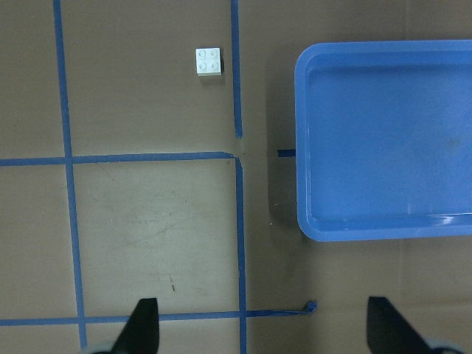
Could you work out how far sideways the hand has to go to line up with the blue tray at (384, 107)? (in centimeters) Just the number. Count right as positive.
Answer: 19.4
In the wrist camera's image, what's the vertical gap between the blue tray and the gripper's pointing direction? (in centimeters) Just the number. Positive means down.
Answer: -12.1
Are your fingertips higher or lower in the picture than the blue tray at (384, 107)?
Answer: lower
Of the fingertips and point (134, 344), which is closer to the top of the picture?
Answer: the fingertips
